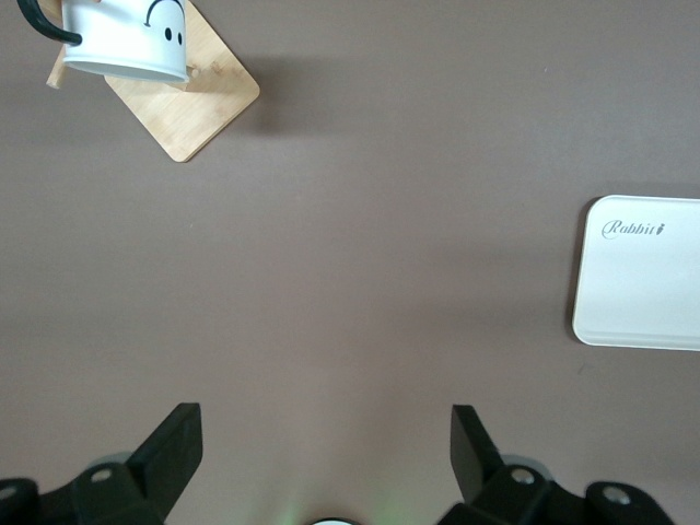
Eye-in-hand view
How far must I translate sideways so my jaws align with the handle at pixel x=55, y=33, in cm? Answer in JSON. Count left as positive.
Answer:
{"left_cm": 20.2}
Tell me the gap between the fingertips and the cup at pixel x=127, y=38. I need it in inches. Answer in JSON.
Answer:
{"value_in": 12.6}
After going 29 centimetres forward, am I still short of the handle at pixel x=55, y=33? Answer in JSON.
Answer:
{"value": false}
